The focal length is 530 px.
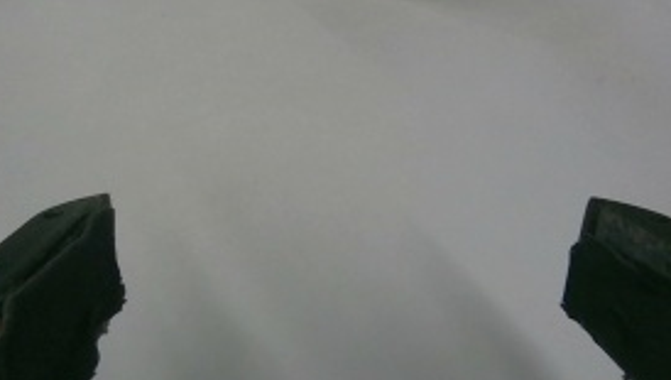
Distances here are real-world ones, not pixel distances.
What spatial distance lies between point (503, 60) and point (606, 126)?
0.06m

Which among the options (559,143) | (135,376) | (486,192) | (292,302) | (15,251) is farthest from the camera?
(559,143)

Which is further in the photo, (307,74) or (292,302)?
(307,74)

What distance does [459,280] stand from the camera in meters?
0.19

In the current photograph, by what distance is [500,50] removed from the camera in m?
0.28

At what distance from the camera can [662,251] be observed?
74mm

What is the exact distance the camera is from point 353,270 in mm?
182

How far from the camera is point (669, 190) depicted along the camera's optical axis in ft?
0.75

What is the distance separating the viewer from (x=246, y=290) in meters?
0.17

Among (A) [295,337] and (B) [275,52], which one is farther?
(B) [275,52]

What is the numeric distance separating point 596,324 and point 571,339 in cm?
10.1

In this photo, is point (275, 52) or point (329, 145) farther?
point (275, 52)

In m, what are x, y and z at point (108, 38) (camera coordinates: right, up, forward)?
(-0.106, 0.071, 0.241)

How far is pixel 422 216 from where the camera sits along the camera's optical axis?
20.1 centimetres

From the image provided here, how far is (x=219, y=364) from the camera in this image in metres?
0.15

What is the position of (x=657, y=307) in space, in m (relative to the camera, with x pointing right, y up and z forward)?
(0.043, -0.016, 0.075)

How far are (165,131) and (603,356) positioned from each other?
0.573 feet

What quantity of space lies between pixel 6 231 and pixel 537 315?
0.18 m

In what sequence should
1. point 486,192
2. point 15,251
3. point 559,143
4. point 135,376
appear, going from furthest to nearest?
point 559,143, point 486,192, point 135,376, point 15,251

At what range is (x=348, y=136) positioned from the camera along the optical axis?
0.22 m

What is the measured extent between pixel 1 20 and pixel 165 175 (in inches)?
5.01

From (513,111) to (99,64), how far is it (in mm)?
186

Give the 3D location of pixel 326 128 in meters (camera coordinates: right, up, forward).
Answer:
(-0.004, 0.025, 0.223)
